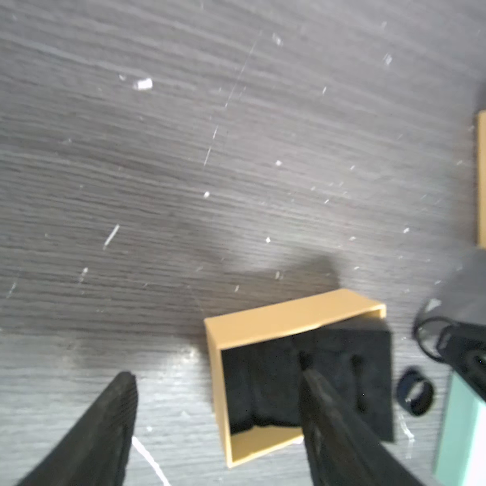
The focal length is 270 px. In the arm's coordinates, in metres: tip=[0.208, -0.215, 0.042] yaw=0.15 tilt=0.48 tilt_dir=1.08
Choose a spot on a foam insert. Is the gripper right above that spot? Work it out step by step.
Foam insert: pixel (342, 378)
Spot straight below the gripper: (194, 346)
Gap right in the image ≈ 0.051 m
Gap up in the image ≈ -0.004 m
Image right, in the arm's axes = (cos(yaw), sin(yaw)) = (cos(0.15), sin(0.15)) = (0.989, 0.149)
Image up, in the arm's axes = (-sin(yaw), cos(yaw)) = (-0.149, 0.989)
Move = gap right × image right + gap up × image up = 0.051 × (0.989, 0.149) + (-0.004) × (-0.149, 0.989) = (0.051, 0.004) m
Goal = tip + move = (0.208, -0.215) + (0.051, 0.004) = (0.259, -0.211) m
Distance to move = √(0.051² + 0.004²) = 0.051 m
Lined up (within 0.02 m)? 0.051 ≥ 0.02, so no
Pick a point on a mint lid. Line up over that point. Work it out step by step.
Mint lid: pixel (473, 446)
Spot straight below the gripper: (194, 346)
Gap right in the image ≈ 0.165 m
Gap up in the image ≈ -0.074 m
Image right, in the arm's axes = (cos(yaw), sin(yaw)) = (cos(0.15), sin(0.15)) = (0.989, 0.149)
Image up, in the arm's axes = (-sin(yaw), cos(yaw)) = (-0.149, 0.989)
Move = gap right × image right + gap up × image up = 0.165 × (0.989, 0.149) + (-0.074) × (-0.149, 0.989) = (0.174, -0.049) m
Goal = tip + move = (0.208, -0.215) + (0.174, -0.049) = (0.382, -0.264) m
Distance to move = √(0.174² + (-0.049)²) = 0.181 m
Already lined up (within 0.02 m)? 0.181 ≥ 0.02, so no
